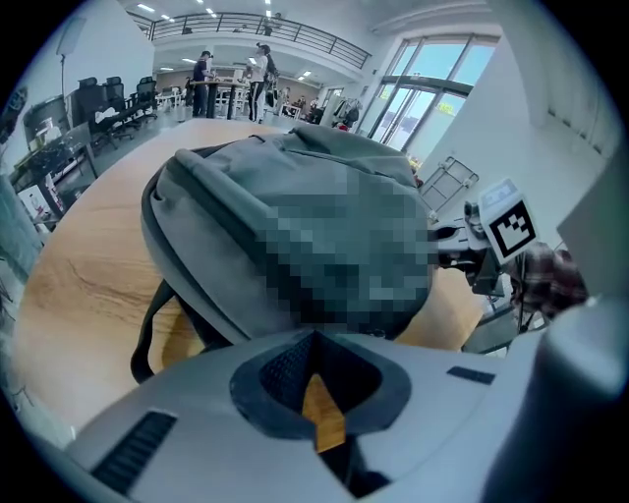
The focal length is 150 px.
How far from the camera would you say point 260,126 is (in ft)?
1.759

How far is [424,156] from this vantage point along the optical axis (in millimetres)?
2223

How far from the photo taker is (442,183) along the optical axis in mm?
1761

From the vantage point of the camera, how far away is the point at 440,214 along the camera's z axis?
1.813 metres

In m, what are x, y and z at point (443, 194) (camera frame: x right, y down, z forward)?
(2.012, -0.921, 1.756)

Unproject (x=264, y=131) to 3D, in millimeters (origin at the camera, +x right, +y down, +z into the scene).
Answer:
(-197, -502, 488)

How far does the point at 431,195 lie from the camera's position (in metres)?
1.931

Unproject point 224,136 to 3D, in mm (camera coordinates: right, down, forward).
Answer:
(-280, -372, 353)

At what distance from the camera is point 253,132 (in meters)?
0.445

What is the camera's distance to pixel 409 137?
2456 millimetres

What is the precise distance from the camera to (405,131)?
252.0 centimetres

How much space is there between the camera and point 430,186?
1.942m
